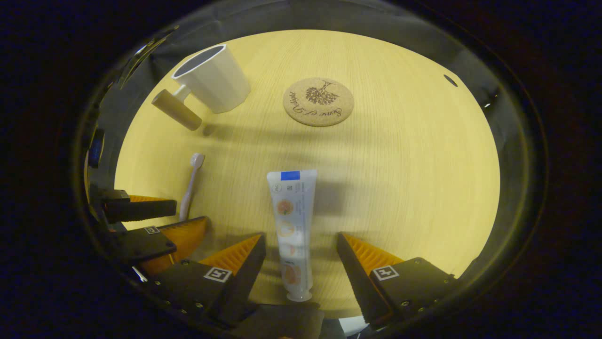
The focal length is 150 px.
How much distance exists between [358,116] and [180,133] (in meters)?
0.27

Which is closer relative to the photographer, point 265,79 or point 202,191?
point 202,191

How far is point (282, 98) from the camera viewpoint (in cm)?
17.4

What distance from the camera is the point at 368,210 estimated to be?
0.14 meters

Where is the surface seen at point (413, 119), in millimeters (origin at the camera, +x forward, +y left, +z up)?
(155, -155, 85)

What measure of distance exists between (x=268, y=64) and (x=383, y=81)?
7.80 inches

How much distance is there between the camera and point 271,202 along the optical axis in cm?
14.9

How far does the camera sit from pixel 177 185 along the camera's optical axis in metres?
0.16

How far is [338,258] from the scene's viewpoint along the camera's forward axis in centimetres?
13.4

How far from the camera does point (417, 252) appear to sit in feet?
0.41

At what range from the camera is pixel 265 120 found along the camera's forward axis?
6.63 inches

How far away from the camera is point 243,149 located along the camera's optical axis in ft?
0.54

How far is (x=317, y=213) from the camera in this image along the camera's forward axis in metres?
0.14

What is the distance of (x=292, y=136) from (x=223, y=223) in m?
0.14

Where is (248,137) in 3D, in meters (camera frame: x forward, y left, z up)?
(0.166, 0.063, 0.048)

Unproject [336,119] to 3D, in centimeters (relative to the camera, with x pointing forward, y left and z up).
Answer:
(15.8, -3.8, 6.9)

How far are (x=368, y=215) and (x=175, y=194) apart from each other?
0.825 feet

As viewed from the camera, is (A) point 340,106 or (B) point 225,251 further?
(A) point 340,106

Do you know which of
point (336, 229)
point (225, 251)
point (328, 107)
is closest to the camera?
point (225, 251)

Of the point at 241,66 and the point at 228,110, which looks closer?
the point at 228,110

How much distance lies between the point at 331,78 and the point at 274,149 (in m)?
0.15

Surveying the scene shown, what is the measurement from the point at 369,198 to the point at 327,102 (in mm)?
134

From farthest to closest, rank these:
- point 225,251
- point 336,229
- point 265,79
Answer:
1. point 265,79
2. point 336,229
3. point 225,251
